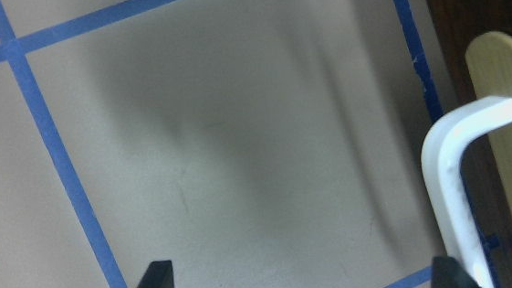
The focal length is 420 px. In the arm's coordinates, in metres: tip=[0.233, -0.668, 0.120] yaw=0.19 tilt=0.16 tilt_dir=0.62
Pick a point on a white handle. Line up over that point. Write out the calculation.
White handle: pixel (482, 116)
Going straight down, the gripper lands at: (260, 194)
Offset right in the picture ≈ 0.067 m
Offset up in the picture ≈ 0.055 m
Picture right, in the arm's axes = (cos(yaw), sin(yaw)) = (cos(0.19), sin(0.19)) = (0.982, 0.189)
Picture up, in the arm's axes = (-sin(yaw), cos(yaw)) = (-0.189, 0.982)
Move = offset right × picture right + offset up × picture up = 0.067 × (0.982, 0.189) + 0.055 × (-0.189, 0.982) = (0.055, 0.067) m
New position = tip + move = (0.233, -0.668) + (0.055, 0.067) = (0.288, -0.601) m
Distance to move = √(0.055² + 0.067²) = 0.087 m
Lined up before moving (within 0.02 m)? 0.087 ≥ 0.02, so no
